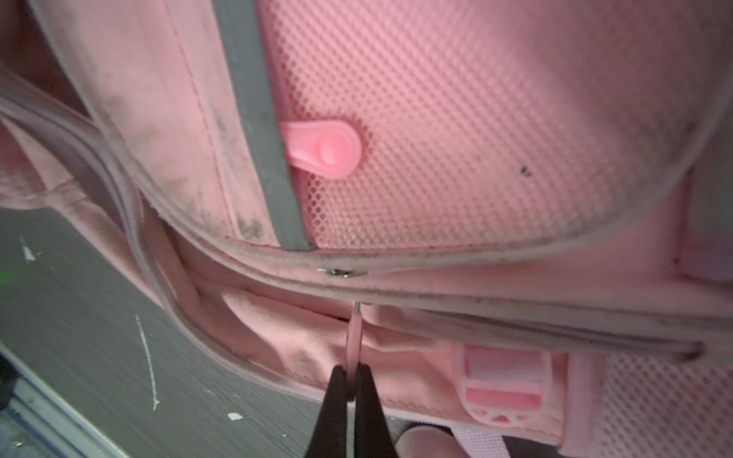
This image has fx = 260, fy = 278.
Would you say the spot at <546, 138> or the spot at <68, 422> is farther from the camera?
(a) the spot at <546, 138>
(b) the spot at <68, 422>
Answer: b
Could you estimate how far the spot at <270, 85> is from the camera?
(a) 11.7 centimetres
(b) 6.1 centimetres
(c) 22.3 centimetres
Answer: b
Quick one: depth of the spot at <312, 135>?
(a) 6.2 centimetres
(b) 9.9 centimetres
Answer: a
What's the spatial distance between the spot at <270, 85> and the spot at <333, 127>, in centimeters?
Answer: 1.8 centimetres
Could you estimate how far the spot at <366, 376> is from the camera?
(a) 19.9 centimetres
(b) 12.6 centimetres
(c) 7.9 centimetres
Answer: c
